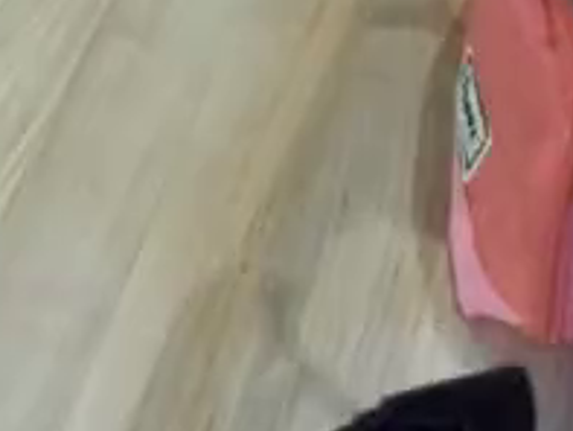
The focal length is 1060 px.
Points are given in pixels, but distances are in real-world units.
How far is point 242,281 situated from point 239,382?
3.5 centimetres

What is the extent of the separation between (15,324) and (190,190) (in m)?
0.068

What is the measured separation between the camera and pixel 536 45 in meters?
0.266

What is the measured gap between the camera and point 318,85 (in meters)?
0.384

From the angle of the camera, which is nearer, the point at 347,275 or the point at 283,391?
the point at 283,391

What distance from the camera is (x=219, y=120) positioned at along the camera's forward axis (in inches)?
14.95

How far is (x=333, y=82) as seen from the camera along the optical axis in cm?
38.5

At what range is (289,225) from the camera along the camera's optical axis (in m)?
0.352

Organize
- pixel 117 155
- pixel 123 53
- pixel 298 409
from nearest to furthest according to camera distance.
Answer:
pixel 298 409, pixel 117 155, pixel 123 53

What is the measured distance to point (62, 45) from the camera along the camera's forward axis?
0.405 m

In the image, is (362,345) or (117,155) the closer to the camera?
(362,345)

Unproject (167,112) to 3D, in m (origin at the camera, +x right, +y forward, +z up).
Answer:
(-0.038, 0.383, 0.034)

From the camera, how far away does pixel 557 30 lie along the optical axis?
26.3 centimetres

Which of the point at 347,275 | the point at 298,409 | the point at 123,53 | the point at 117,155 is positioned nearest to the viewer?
the point at 298,409

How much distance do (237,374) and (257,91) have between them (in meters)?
0.109

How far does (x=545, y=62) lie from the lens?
0.263m

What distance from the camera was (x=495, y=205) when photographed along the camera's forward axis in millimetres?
301

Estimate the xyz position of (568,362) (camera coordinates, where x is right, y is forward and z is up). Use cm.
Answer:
(8.5, 31.3, -4.4)

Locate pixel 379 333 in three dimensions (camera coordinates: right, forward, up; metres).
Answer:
(0.028, 0.326, -0.036)

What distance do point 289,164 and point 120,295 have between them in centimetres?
7.0

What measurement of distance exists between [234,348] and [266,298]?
19mm

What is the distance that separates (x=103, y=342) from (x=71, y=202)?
53 mm
